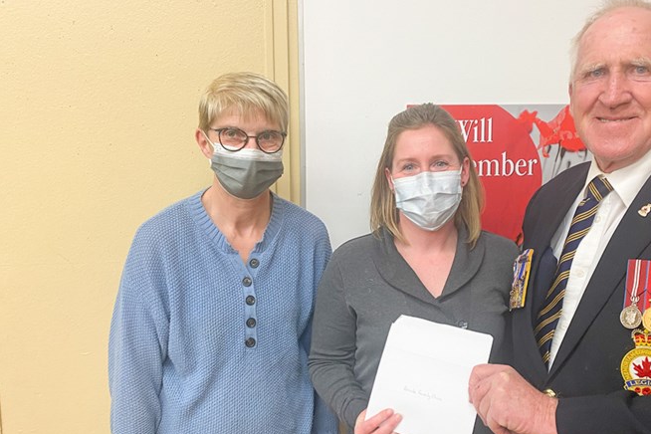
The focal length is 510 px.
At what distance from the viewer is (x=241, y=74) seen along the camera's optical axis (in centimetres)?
134

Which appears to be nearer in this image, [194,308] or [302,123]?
[194,308]

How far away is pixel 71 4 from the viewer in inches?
63.2

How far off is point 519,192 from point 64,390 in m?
1.62

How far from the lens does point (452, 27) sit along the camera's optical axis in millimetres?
1554

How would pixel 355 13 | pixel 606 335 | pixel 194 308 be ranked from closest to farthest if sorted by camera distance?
pixel 606 335 < pixel 194 308 < pixel 355 13

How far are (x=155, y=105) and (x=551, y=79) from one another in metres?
1.24

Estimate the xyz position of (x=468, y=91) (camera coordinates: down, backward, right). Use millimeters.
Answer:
(-393, -1577, 447)

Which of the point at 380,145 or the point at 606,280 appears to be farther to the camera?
the point at 380,145

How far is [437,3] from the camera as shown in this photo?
5.07ft

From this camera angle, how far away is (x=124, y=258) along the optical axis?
1713 millimetres

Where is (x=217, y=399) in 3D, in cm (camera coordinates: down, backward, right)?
(47, -131, -27)

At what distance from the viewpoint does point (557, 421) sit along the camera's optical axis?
998 mm

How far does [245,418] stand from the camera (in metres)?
1.31

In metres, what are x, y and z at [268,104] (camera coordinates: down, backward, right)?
(-0.28, -1.28, -0.14)

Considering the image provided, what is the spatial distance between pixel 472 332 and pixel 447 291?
11cm

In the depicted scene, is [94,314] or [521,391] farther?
[94,314]

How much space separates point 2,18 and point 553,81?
1699 millimetres

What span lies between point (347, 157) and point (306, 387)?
2.36ft

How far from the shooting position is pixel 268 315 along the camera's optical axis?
1332mm

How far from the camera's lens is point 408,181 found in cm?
125

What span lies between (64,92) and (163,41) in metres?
0.35

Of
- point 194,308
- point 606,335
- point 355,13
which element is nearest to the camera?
point 606,335
